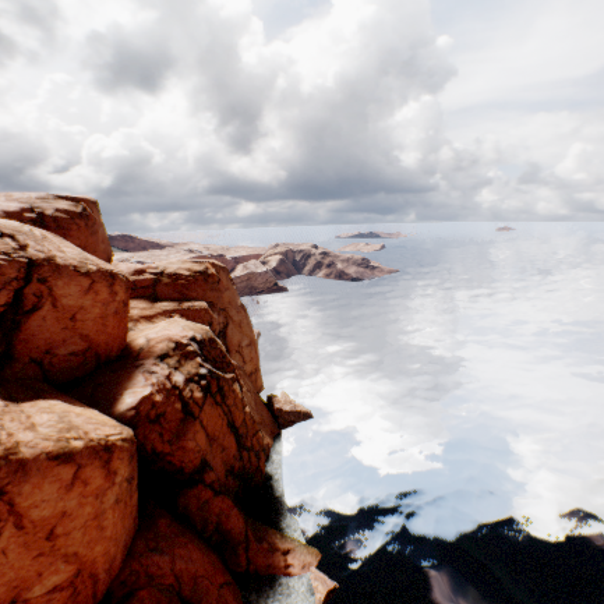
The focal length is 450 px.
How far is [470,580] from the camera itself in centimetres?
3267

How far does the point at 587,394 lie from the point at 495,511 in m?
31.2

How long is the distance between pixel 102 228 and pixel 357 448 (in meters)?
36.5

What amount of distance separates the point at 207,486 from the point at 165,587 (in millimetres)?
7974

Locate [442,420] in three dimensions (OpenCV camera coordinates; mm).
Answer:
(17392, 14562, 55448)

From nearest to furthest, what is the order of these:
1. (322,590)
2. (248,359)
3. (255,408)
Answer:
(322,590) → (255,408) → (248,359)

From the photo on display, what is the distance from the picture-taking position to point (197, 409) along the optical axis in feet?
117

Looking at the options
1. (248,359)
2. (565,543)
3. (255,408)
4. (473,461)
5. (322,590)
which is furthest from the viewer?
(248,359)

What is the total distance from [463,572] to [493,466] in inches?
585

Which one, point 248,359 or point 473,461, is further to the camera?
point 248,359

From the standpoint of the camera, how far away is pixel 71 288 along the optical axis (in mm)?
34870

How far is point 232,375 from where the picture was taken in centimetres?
4203

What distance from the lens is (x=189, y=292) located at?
56.4m

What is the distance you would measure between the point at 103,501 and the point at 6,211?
85.0 ft

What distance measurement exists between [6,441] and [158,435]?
1066cm

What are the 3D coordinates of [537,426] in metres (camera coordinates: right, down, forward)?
(27.95, 14.66, 53.10)

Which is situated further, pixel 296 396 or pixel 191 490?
pixel 296 396

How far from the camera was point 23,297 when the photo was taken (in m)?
32.4

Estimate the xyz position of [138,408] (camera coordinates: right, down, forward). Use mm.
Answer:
(-11192, 7256, 31349)

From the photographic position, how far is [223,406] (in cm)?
3892

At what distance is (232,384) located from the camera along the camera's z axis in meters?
41.0

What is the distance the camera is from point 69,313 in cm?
3469
